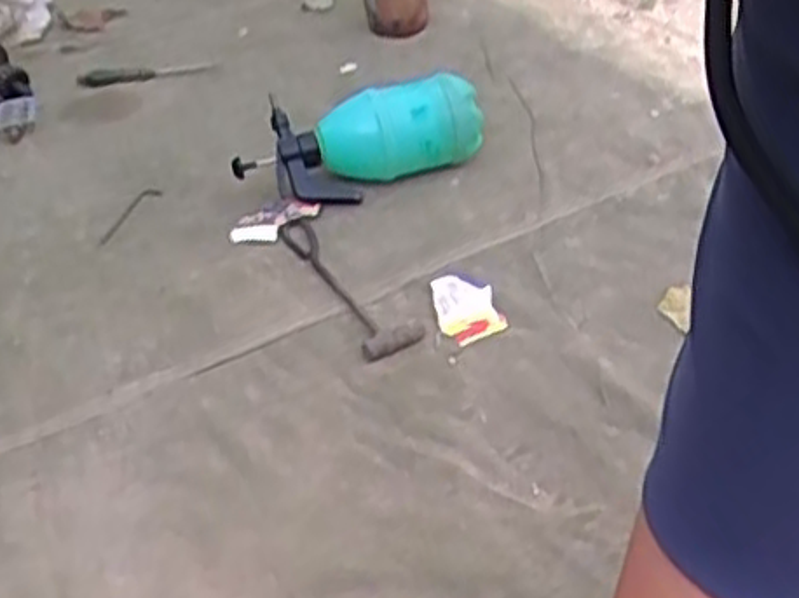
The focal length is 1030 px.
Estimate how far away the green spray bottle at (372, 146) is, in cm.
123.8
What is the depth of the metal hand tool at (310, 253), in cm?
116.5
